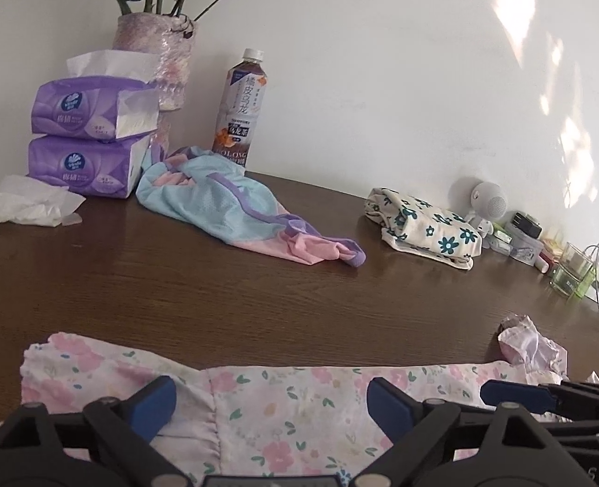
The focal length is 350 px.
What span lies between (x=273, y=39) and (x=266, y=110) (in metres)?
0.133

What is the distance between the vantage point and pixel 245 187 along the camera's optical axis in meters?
0.430

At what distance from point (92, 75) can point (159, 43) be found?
0.358 feet

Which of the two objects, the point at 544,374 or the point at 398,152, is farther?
the point at 398,152

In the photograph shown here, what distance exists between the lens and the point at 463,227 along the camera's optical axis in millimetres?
504

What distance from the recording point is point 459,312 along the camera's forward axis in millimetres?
372

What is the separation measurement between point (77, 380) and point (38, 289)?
14.7 cm

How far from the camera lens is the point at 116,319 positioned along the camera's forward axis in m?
0.213

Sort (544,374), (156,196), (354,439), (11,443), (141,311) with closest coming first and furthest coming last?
(11,443), (354,439), (141,311), (544,374), (156,196)

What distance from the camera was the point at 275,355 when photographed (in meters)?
0.230

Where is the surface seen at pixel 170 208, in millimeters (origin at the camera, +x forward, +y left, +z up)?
(374, 145, 43)

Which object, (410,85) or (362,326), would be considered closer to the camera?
(362,326)

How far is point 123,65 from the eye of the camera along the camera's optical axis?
1.114 ft

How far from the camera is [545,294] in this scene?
570mm

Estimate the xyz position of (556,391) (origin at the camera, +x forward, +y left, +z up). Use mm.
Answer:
(162, -170, -85)

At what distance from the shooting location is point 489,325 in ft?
1.219

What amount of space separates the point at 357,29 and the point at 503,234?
523 millimetres

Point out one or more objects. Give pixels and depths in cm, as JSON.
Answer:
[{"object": "tea bottle", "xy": [240, 108], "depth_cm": 50.7}, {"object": "brown table", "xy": [226, 299], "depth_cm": 26.9}, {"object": "pink floral garment", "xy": [296, 406], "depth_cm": 17.1}]
